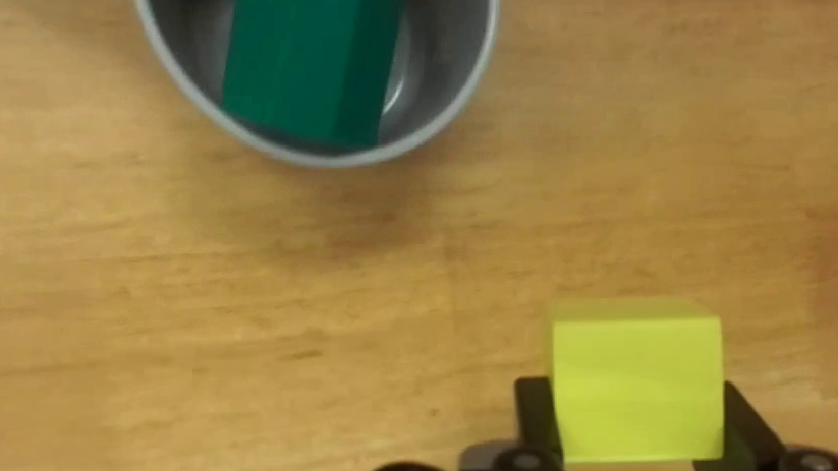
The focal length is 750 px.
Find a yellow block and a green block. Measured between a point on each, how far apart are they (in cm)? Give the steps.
Yellow block: at (636, 375), depth ≈ 15.8 cm
Green block: at (316, 19), depth ≈ 16.8 cm
Offset in the image plane ≈ 10.6 cm
Depth offset = 16.8 − 15.8 = 1.0 cm
Distance = √(offset in the image plane² + depth offset²) = √(10.6² + 1.0²) = 10.6 cm
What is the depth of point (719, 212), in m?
0.281
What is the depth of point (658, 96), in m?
0.269
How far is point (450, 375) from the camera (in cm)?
25.8
